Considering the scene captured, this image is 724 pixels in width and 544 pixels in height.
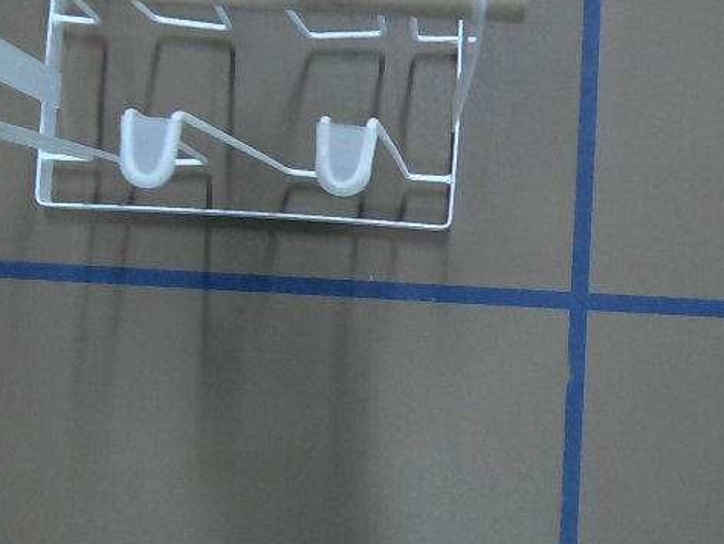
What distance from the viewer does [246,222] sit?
399 mm

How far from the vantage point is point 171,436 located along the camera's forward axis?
40.0 centimetres

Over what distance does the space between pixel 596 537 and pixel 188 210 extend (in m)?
0.29

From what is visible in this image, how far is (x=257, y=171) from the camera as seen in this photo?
0.40 metres

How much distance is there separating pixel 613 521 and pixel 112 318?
0.30 meters

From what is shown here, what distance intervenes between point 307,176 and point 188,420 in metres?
0.15

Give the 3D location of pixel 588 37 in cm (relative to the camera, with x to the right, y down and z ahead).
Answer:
(12.9, -13.3, 38.9)

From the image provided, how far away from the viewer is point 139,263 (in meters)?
0.40

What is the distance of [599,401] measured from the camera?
15.21 inches

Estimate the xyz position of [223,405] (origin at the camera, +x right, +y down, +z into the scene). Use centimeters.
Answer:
(-7.6, 7.4, 39.9)

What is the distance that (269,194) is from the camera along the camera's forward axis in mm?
398

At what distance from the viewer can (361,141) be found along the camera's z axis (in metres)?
0.24

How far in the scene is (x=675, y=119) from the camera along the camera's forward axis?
0.39 meters

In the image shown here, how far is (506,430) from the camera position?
15.33 inches

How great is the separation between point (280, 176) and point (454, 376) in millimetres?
148

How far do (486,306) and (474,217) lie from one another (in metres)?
0.05

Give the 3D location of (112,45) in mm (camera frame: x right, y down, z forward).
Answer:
(-140, -128, 403)

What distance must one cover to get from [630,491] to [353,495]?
15.2 centimetres
